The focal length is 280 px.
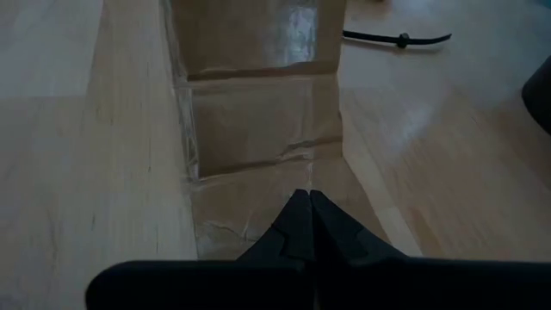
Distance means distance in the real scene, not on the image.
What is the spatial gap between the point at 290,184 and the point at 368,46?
0.400ft

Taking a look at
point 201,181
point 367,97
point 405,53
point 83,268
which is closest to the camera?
point 83,268

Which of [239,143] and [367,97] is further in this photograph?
[367,97]

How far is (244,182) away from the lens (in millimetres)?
113

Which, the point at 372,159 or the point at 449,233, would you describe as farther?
the point at 372,159

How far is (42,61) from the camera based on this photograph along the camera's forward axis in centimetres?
13.7

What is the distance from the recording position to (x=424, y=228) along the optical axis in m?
0.108

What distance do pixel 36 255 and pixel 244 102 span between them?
0.301ft

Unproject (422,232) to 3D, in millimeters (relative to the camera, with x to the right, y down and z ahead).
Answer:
(56, 30, 107)

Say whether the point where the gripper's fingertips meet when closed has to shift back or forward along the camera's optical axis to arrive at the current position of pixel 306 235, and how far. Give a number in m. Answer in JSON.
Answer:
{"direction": "back", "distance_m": 0.038}

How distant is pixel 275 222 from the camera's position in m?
0.078

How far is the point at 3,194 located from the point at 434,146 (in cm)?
18.3

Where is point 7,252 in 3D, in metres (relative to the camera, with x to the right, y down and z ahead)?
(-0.086, 0.031, 0.089)

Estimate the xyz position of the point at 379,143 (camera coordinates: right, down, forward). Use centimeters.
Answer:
(4.9, -0.6, 13.5)

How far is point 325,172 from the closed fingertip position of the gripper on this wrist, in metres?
0.020

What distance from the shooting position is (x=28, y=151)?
10.9 centimetres

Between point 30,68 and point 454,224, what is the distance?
0.203 meters

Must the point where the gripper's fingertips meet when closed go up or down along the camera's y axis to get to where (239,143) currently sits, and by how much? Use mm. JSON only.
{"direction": "up", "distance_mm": 24}

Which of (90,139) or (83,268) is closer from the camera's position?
(83,268)

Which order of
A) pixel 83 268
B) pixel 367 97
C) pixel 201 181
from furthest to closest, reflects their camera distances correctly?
pixel 367 97, pixel 201 181, pixel 83 268

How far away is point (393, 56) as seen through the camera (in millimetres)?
182

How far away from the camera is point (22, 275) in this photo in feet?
0.281

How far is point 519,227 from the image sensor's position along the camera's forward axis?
0.113 m

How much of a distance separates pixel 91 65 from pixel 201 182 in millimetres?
89

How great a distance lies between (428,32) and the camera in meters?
0.208

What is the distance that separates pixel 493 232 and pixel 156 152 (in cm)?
13.9

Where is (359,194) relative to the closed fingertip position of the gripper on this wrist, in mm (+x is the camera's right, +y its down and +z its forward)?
(24, -3, 9)
